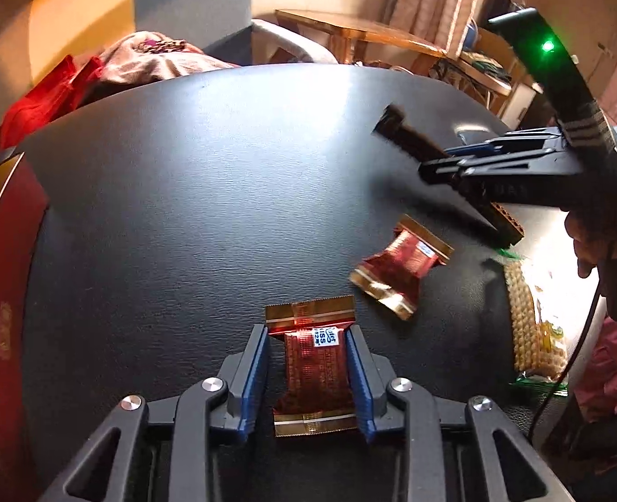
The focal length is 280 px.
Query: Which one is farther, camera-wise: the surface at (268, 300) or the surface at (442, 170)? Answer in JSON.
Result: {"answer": "surface at (442, 170)"}
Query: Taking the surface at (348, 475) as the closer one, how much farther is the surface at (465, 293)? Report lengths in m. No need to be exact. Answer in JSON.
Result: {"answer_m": 0.07}
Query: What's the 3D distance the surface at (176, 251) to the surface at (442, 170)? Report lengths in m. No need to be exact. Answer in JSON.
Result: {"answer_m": 0.19}
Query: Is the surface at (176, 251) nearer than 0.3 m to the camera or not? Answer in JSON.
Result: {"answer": true}
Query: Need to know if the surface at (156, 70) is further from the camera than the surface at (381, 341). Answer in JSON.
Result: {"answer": true}
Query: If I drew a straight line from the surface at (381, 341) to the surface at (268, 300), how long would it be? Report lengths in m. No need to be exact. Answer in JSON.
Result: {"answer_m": 0.06}
